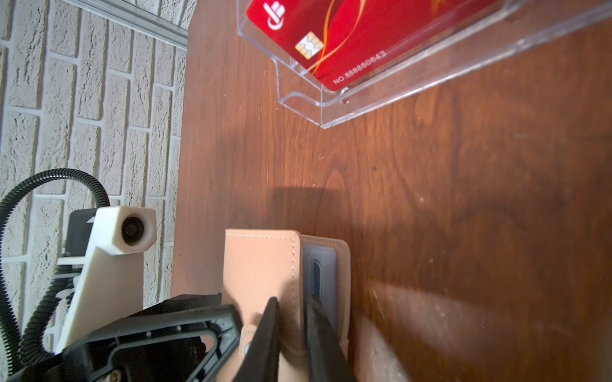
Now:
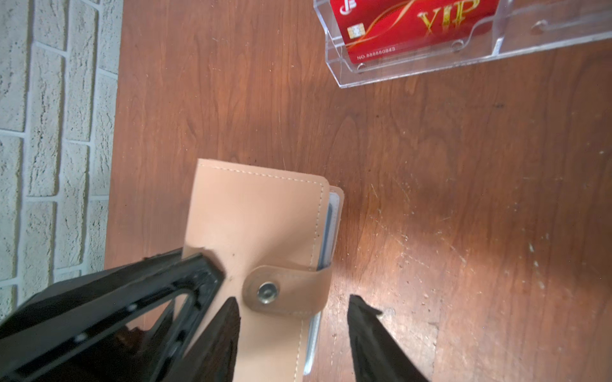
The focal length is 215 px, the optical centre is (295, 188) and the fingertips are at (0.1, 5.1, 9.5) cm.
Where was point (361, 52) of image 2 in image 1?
[334, 72]
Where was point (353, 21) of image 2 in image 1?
[296, 34]
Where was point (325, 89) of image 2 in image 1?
[307, 132]
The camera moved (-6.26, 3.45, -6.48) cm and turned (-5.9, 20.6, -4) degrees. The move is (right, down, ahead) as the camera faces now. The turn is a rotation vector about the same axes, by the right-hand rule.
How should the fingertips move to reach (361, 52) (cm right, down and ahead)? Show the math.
Match in image 1: (334, 72)
Lens distortion: small
Corrected for the turn = (334, 72) rotated by (5.9, -20.6, 4) degrees = (265, 43)
Parallax in x = 265 - 361 = -96 px
Pixels from centre = 265 - 295 = -30 px
Depth = (focal length * move right - pixels from centre * move ahead) / parallax = (215 * (-6.26) - (-30) * (-6.48)) / (-96) = (-1345.9 - 194.4) / (-96) = -1540.3 / (-96) = 16.0 cm
Right of the camera ~ 4.9 cm
Down from the camera ~ -9.5 cm
Offset = (right, down, depth) - fingertips = (4.9, -9.5, 16.0) - (0.1, 5.1, 9.5) = (4.8, -14.6, 6.5) cm
Between the fingers? no
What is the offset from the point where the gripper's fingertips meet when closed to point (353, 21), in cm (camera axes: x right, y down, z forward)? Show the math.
Match in image 1: (296, 34)
Lens distortion: small
Corrected for the turn = (296, 34) rotated by (5.9, -20.6, 4) degrees = (225, -16)
Parallax in x = 225 - 353 = -128 px
Pixels from centre = 225 - 295 = -70 px
Depth = (focal length * move right - pixels from centre * move ahead) / parallax = (215 * (-6.26) - (-70) * (-6.48)) / (-128) = (-1345.9 - 453.6) / (-128) = -1799.5 / (-128) = 14.1 cm
Right of the camera ~ 3.8 cm
Down from the camera ~ -10.2 cm
Offset = (right, down, depth) - fingertips = (3.8, -10.2, 14.1) - (0.1, 5.1, 9.5) = (3.7, -15.3, 4.6) cm
Between the fingers? no
